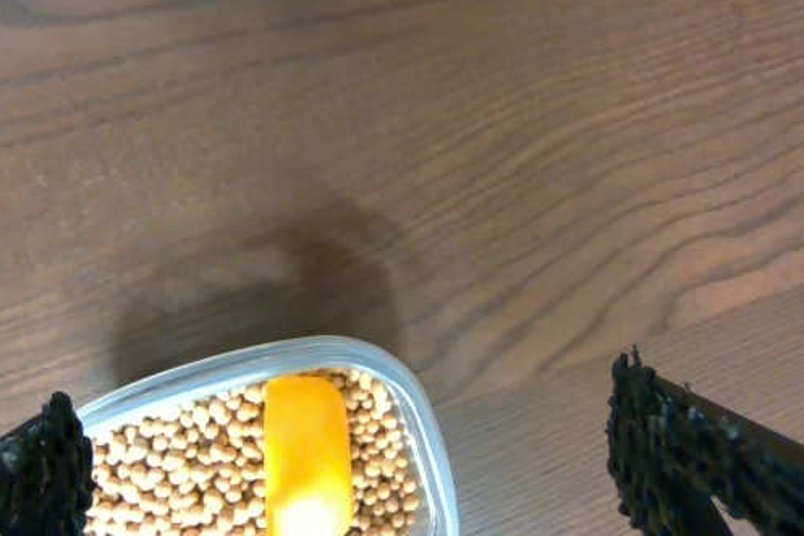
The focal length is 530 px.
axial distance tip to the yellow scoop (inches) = 2.2
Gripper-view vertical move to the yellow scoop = down
